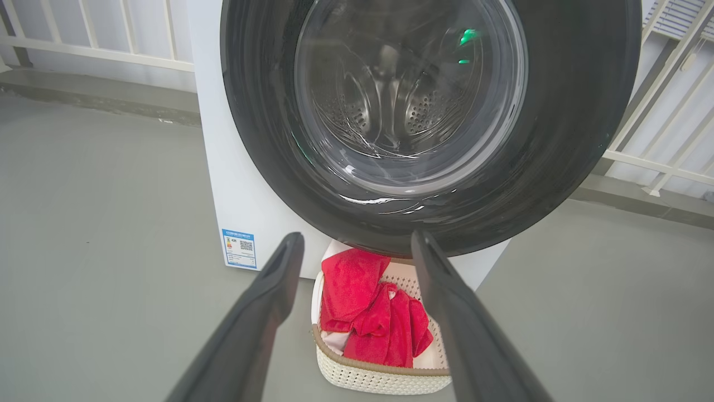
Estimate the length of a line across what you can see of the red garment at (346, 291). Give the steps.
Physical size ≈ 9.9 cm
Endpoints: (323, 285), (374, 298)
Size in pixels = sqrt((374 - 323)^2 + (298 - 285)^2) = 53 px
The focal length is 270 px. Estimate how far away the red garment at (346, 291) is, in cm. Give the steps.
Distance from the camera = focal length * physical size / size in pixels = 270 * 9.9 / 53 = 50.4 cm
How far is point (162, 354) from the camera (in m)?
0.486
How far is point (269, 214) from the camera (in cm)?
54.0
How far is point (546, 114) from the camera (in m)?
0.349
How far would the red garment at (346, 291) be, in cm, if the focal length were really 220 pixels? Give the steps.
Distance from the camera = focal length * physical size / size in pixels = 220 * 9.9 / 53 = 41.1 cm
